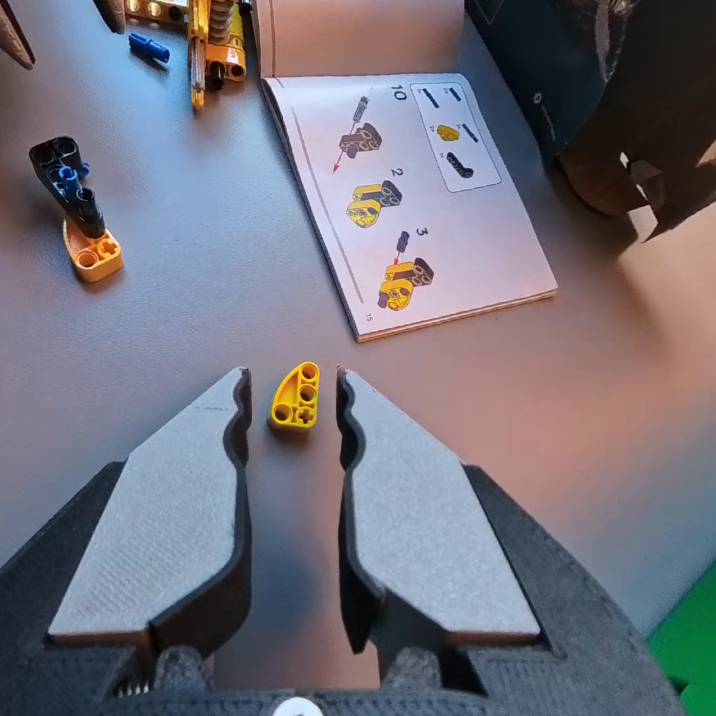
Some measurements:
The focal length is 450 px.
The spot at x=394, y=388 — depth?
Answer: The camera's distance to the spot at x=394, y=388 comes out to 17.4 centimeters.
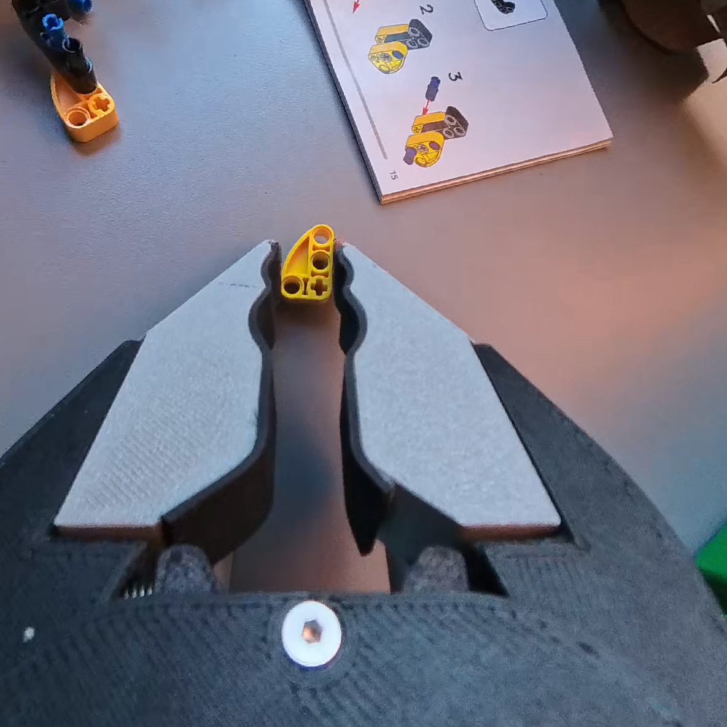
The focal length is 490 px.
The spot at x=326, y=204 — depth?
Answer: The camera's distance to the spot at x=326, y=204 comes out to 15.6 centimeters.
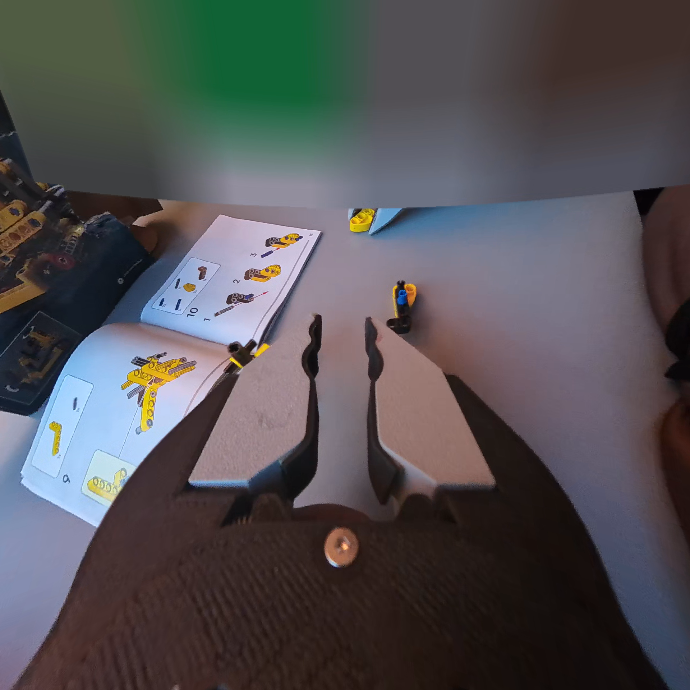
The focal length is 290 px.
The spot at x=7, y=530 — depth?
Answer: The camera's distance to the spot at x=7, y=530 comes out to 15.9 centimeters.
